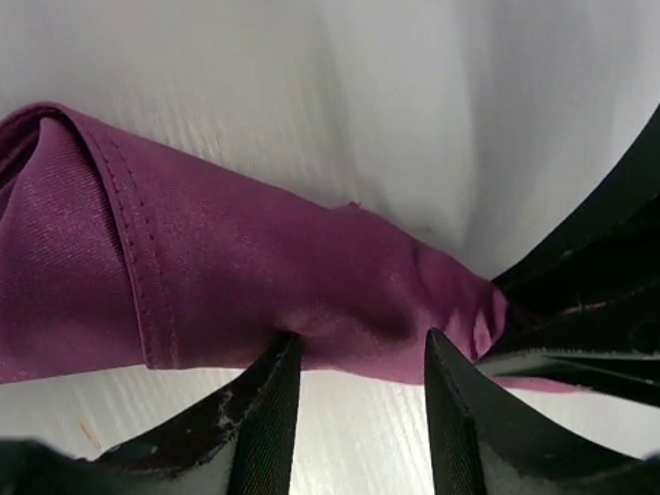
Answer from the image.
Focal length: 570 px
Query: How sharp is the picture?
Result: The picture is a little soft and grainy, with some blur.
Query: Now find how far the napkin at pixel 226,267 is from point 143,294. Roughly is fine.
Result: 2cm
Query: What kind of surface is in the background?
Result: It is a pale, whitish surface with faint streaks.
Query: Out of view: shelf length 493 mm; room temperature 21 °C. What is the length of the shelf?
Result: 493 mm
Query: Can you tell how far point 576,105 is from the camera? Roughly is fine.
Result: 22cm
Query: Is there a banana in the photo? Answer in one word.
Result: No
Query: How far back from the lens is the napkin at pixel 226,267? Roughly is fine.
Result: 13cm
